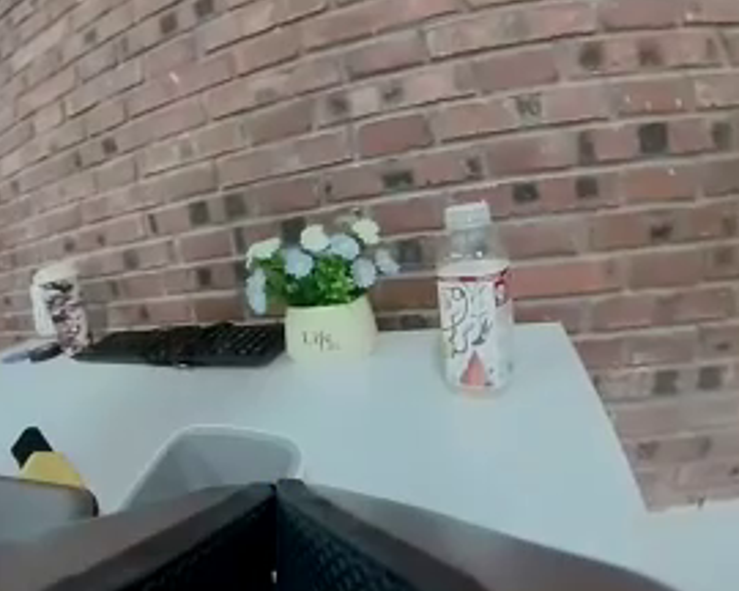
**What depth would a depth sensor at the camera report for the surface at (53, 294)? Answer in centimetres. Digits only.**
62.7

**What depth would a depth sensor at the camera report for the surface at (234, 351)? Answer in centimetres. Digits only.**
54.6

**What depth would a depth sensor at the camera report for the surface at (565, 398)? Answer in centimetres. Digits only.**
36.7

**What depth would a depth sensor at the camera report for the surface at (329, 515)? Answer in centimetres. Digits only.**
8.5

**What depth would a depth sensor at the camera report for the surface at (182, 581)? Answer in centimetres. Digits only.**
6.2

